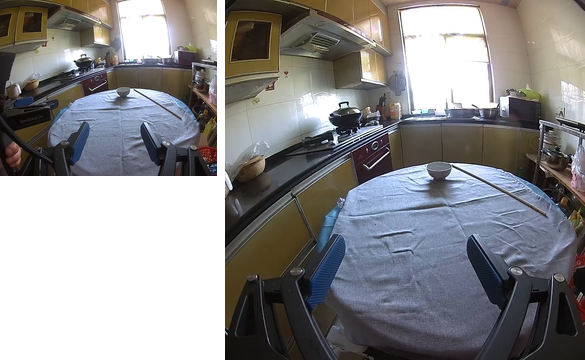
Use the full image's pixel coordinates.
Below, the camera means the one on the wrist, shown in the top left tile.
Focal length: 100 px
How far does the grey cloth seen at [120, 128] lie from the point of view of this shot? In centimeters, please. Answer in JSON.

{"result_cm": 42.6}

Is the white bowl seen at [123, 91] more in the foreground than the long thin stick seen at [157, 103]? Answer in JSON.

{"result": false}

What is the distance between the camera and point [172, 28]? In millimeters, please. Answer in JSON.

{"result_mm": 1579}

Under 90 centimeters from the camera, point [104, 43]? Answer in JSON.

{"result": false}

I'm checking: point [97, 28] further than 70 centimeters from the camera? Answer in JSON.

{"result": true}

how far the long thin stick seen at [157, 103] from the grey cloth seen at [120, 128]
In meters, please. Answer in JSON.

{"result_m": 0.330}

